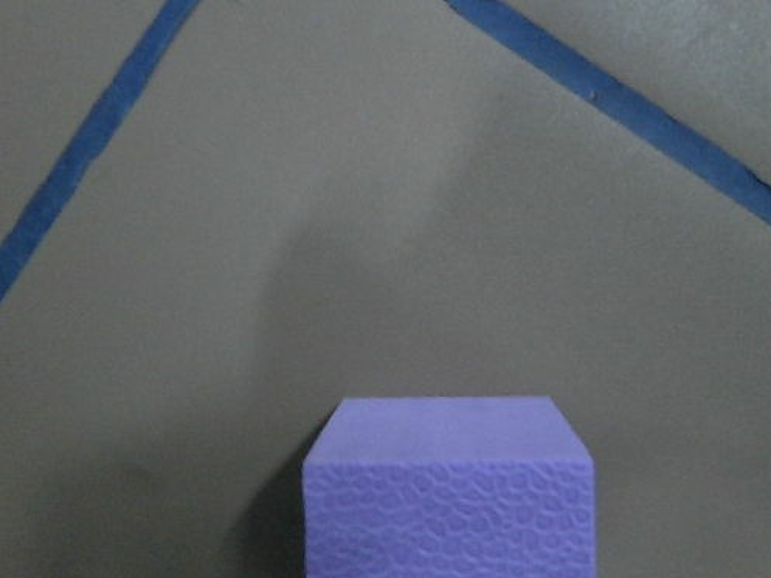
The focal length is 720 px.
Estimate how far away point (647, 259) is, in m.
0.205
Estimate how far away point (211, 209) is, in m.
0.211
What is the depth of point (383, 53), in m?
0.207
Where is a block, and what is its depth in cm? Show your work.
Pixel: (452, 516)
Opposite edges: (306, 514), (593, 514)
Span in pixels = 593 - 306 = 287 px
Actual span ≈ 5.9 cm
Depth = focal length × actual span / span in pixels = 720 × 5.9 / 287 = 14.8 cm
